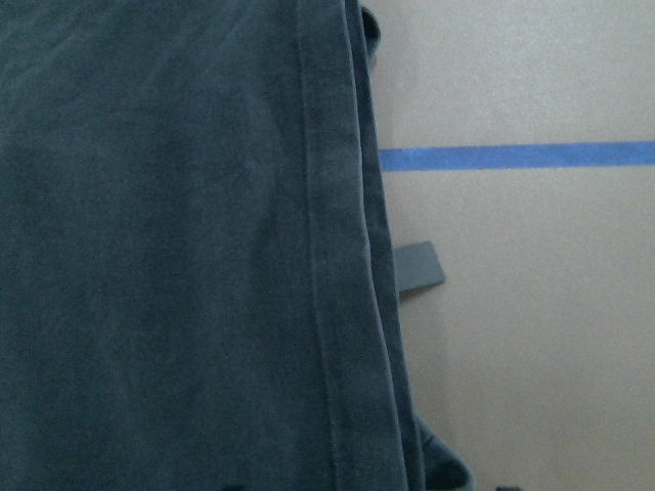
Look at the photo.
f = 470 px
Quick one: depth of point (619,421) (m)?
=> About 0.157 meters.
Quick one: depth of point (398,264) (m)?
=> About 0.178 meters.
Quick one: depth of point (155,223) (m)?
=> About 0.187 meters.
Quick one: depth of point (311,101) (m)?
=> About 0.191 meters.
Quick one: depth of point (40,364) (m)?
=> About 0.179 meters.
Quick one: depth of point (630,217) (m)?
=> About 0.174 meters.
